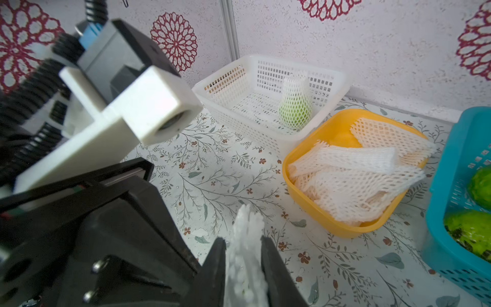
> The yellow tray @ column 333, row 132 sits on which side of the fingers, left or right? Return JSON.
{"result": "right"}
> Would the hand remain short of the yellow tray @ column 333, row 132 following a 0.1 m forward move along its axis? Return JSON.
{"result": true}
